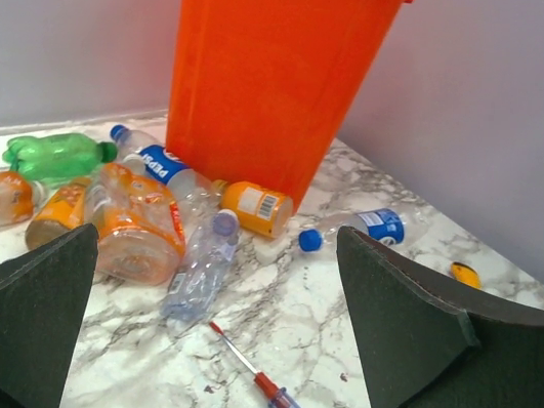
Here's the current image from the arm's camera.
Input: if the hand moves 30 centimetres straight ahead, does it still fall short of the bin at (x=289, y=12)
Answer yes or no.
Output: yes
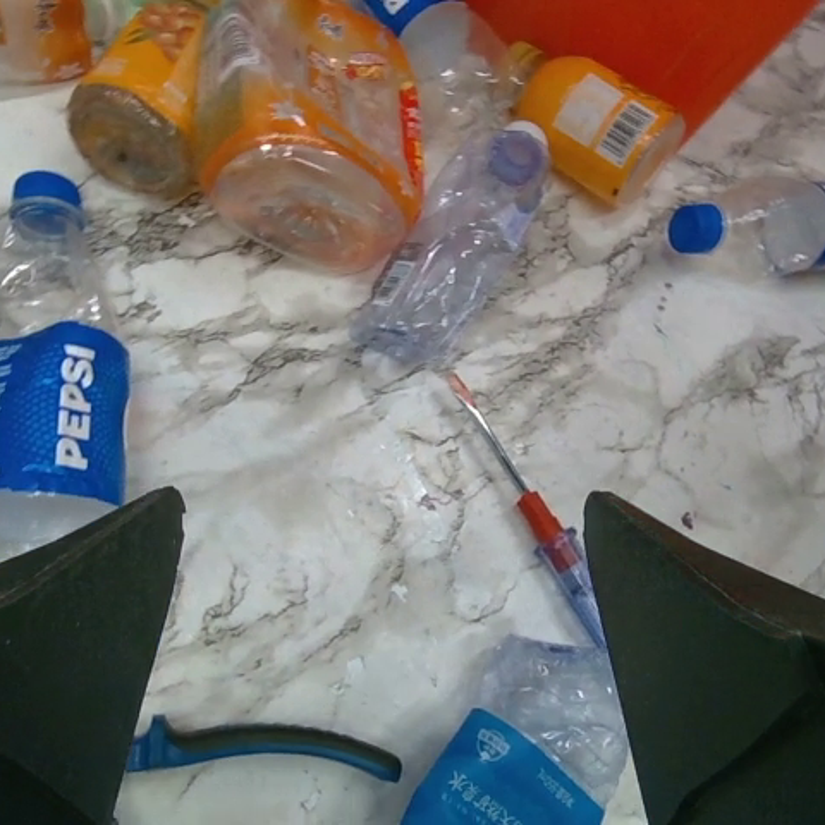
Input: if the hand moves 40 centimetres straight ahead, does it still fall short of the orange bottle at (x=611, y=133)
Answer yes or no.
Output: no
